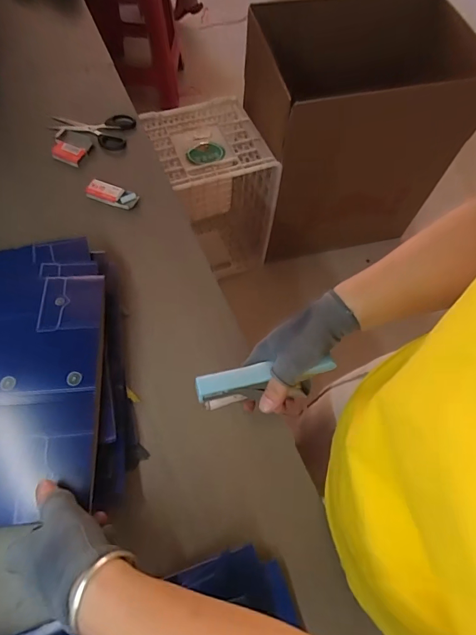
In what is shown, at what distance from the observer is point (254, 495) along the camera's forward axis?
475 mm

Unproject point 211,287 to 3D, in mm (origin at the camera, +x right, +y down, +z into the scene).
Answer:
(-40, -44, 596)

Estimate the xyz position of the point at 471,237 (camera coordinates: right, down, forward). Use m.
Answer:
(0.220, -0.075, 0.374)

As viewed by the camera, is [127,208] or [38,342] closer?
[38,342]

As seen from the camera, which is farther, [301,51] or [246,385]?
[301,51]

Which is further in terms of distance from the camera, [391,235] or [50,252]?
[391,235]

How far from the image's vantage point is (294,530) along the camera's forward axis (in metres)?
0.460

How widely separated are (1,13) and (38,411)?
83.6 centimetres

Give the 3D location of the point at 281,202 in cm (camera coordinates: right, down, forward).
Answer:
(13.5, -36.1, 124.6)

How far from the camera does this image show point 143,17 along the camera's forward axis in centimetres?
160.9

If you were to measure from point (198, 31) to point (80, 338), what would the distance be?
2.001m

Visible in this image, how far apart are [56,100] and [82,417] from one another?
713 mm

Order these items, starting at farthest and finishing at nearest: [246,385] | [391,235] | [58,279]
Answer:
1. [391,235]
2. [58,279]
3. [246,385]

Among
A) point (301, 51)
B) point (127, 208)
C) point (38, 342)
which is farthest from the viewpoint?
point (301, 51)

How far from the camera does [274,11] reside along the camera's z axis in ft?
3.496

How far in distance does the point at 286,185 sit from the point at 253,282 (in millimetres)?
378

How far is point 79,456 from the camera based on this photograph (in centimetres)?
41.0

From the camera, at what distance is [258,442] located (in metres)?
0.501

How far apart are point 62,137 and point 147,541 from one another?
0.627 meters

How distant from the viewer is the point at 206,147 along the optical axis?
3.426ft

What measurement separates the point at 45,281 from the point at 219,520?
35.9 centimetres

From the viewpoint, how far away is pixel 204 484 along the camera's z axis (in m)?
0.473

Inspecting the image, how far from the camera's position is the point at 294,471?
1.609ft
